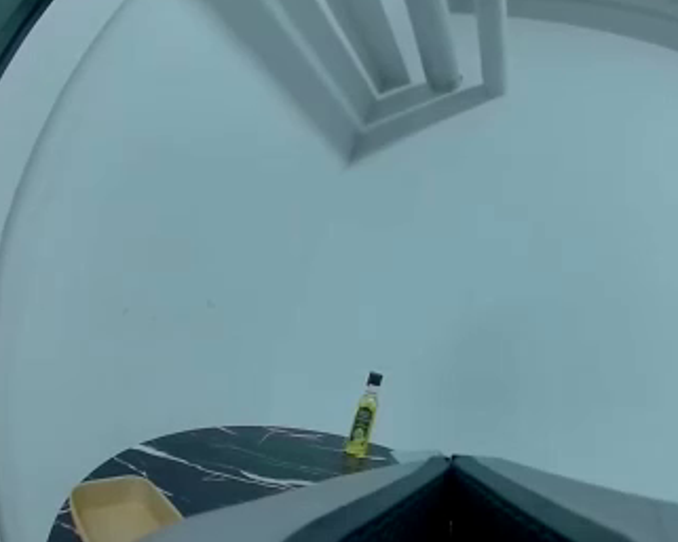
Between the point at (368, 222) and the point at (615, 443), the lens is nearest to the point at (615, 443).
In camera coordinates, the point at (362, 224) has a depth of 1.2 m.
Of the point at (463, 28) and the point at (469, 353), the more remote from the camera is the point at (463, 28).
